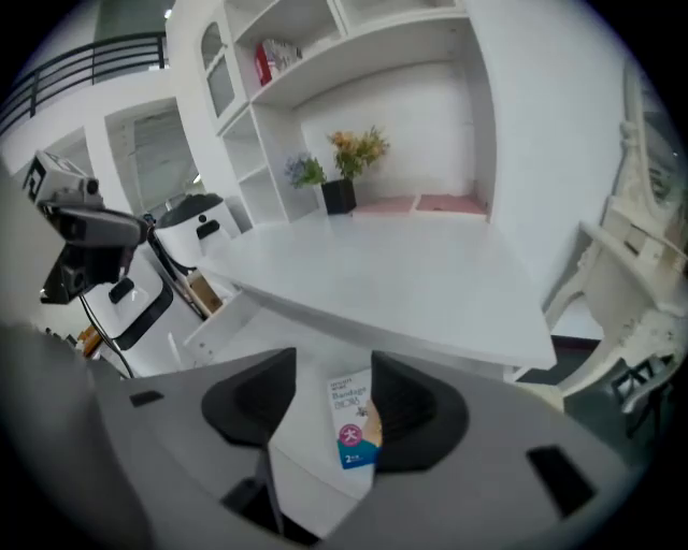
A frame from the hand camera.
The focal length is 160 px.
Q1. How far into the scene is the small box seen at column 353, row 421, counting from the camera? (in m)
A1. Around 0.187 metres.

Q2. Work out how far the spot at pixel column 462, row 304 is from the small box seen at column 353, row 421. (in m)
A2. I get 0.224 metres.

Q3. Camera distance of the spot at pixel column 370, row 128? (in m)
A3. Approximately 0.491 metres.

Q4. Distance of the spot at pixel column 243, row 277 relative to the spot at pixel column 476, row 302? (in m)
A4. Around 0.459 metres.

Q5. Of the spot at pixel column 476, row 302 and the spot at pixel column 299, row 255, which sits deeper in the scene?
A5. That's the spot at pixel column 299, row 255.

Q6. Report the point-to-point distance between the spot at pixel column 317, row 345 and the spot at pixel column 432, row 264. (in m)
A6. About 0.270 metres apart.

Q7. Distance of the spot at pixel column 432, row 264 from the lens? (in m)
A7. Close to 0.246 metres.

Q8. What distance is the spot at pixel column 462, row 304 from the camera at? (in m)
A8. Depth: 0.173 metres.

